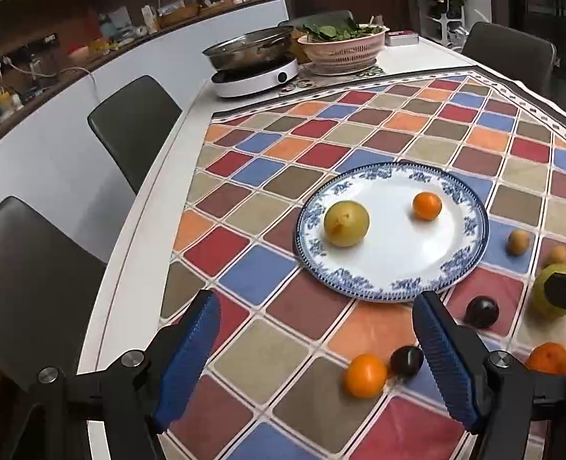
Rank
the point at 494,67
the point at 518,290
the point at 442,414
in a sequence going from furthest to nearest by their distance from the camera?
1. the point at 494,67
2. the point at 518,290
3. the point at 442,414

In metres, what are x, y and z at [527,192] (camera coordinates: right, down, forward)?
(0.314, -0.045, 0.327)

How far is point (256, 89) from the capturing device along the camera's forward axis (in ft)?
2.526

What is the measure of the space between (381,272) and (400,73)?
638 mm

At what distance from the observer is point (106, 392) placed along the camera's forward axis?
0.068 metres

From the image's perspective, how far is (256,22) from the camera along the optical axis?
164.8cm

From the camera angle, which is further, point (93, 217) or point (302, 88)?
point (93, 217)

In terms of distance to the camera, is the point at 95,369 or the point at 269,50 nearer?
the point at 95,369

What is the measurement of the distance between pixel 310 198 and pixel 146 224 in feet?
0.885

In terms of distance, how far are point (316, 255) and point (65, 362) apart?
2.124ft

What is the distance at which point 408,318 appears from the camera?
0.877 ft

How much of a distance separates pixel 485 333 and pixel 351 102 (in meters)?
0.542

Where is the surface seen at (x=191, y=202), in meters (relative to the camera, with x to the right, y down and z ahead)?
(-0.147, -0.043, 0.497)

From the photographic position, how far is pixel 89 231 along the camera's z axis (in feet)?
3.383

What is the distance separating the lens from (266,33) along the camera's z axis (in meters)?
0.850

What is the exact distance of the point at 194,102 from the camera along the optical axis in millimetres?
913

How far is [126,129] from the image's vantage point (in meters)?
0.819

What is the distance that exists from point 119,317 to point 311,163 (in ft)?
1.166

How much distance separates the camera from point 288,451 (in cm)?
21.0

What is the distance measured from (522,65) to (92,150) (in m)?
1.466

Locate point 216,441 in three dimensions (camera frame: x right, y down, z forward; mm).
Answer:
(-61, 179, 227)

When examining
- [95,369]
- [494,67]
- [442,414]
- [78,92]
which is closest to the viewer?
[442,414]

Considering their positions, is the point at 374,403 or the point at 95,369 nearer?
the point at 374,403
